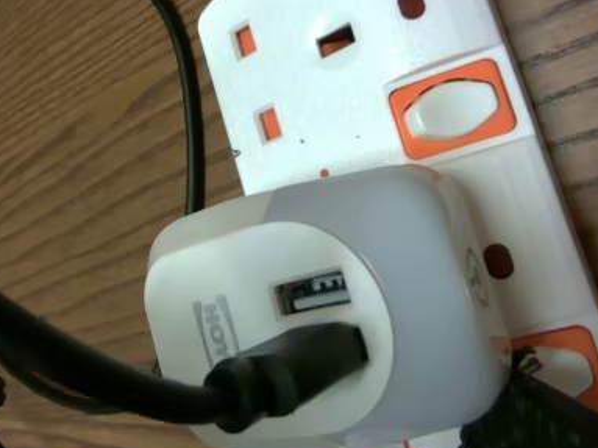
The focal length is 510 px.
Prompt: i need the depth for the spot at (19, 261)
Give it in inches.
Response: 8.7

Prompt: How far from the camera would you say the socket at (366, 16) is, in inches?
Response: 4.3

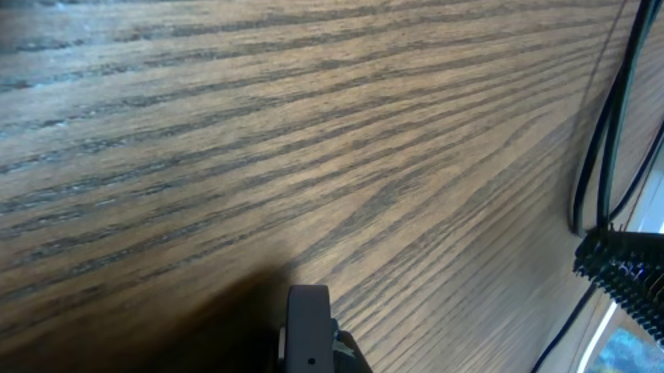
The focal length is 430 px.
Prompt: i need the depth for the spot at (374, 240)
Give it in inches.
Response: 4.4

Prompt: How far from the camera would you say the spot at (115, 255) is, in inches?
Response: 2.5

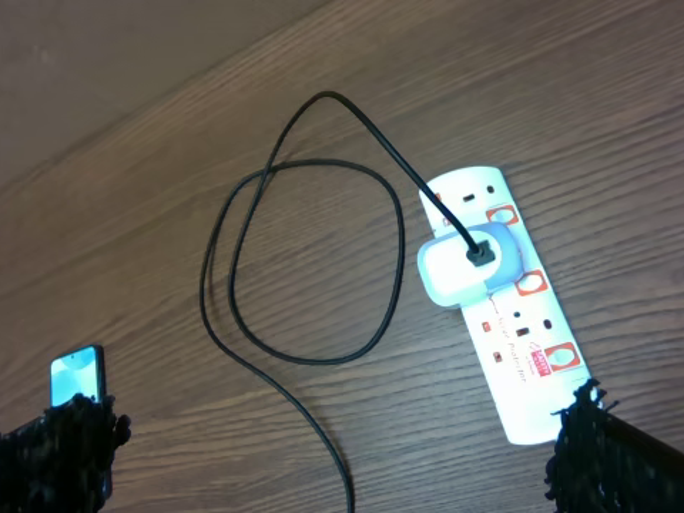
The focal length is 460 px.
Prompt: i need the depth for the socket at (513, 335)
Give it in inches.
Response: 12.8

Prompt: How far from the camera would you say the charger at (456, 268) is, in inches?
Response: 12.6

